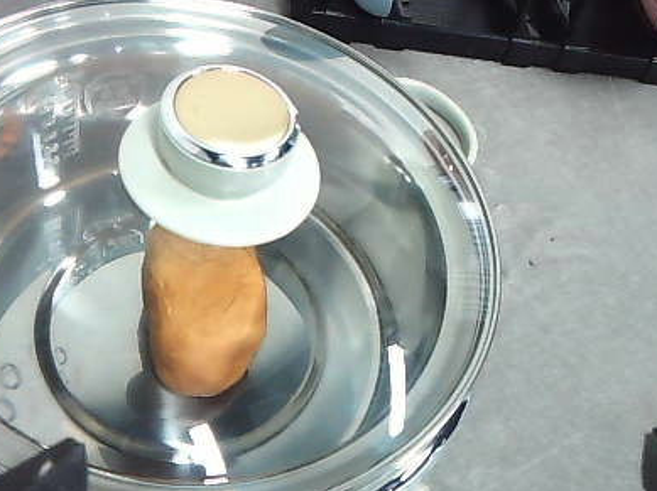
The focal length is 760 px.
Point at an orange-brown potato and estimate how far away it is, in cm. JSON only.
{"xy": [205, 311], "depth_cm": 31.9}
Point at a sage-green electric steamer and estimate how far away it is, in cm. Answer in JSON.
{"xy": [154, 304], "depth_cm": 32.8}
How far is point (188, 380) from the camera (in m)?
0.329
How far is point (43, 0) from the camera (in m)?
0.534
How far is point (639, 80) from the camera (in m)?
0.674
